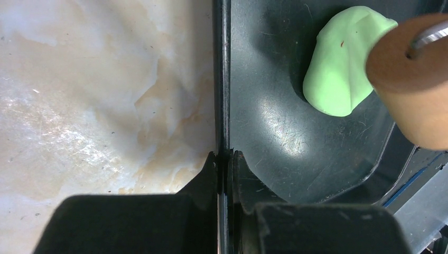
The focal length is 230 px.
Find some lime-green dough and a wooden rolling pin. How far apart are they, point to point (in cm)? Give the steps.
Lime-green dough: at (336, 84), depth ≈ 14.9 cm
Wooden rolling pin: at (406, 65), depth ≈ 9.9 cm
Gap across the image ≈ 0.7 cm
Depth gap = 14.9 - 9.9 = 5.0 cm
Total distance = sqrt(gap across the image^2 + depth gap^2) = sqrt(0.7^2 + 5.0^2) = 5.0 cm
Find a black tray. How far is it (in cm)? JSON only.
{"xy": [322, 158], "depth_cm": 21.9}
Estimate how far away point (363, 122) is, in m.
0.224
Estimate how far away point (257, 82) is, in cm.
14.5
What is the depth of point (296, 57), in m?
0.151
